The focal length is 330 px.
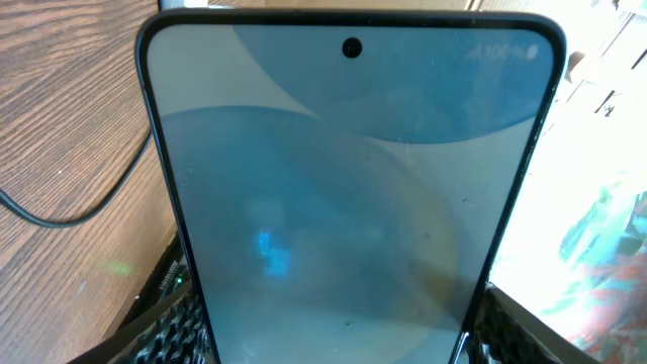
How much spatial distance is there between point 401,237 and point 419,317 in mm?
29

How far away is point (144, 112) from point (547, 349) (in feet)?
1.209

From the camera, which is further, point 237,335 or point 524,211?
point 524,211

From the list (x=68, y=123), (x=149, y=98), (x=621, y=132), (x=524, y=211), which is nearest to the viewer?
(x=149, y=98)

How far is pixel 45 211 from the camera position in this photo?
23.3 centimetres

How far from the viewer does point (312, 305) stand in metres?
0.090

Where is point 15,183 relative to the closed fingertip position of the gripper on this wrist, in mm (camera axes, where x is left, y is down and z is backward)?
(193, -33, -109)

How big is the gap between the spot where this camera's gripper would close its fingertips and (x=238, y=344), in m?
0.029

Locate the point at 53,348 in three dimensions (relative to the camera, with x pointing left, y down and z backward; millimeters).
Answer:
(227, 139, -272)

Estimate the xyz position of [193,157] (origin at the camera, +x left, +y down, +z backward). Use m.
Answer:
(0.027, -0.005, -0.068)

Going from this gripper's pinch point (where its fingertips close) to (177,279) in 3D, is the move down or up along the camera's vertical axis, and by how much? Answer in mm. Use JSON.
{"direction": "down", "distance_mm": 93}

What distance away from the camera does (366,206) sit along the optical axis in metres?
0.074

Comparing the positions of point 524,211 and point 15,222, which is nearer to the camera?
point 15,222

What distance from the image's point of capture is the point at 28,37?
19.4 centimetres

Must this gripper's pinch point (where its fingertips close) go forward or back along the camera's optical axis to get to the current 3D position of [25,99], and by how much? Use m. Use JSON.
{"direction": "forward", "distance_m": 0.104}

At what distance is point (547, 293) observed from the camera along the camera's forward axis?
130.5 cm

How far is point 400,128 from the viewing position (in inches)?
2.56

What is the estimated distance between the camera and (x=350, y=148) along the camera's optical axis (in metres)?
0.067

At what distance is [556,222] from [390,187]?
1.241m

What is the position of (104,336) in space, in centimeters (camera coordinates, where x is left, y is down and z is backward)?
(23.5, 16.4, -34.7)

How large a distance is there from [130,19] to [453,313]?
330mm

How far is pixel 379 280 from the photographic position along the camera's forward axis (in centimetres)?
8.5

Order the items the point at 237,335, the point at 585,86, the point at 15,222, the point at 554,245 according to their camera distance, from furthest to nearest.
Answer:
the point at 554,245, the point at 585,86, the point at 15,222, the point at 237,335

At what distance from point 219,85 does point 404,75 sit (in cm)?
3.4

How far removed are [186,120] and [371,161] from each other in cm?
3.8

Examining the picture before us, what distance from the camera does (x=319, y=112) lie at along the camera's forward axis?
64 millimetres

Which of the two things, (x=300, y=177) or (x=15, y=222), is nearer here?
(x=300, y=177)
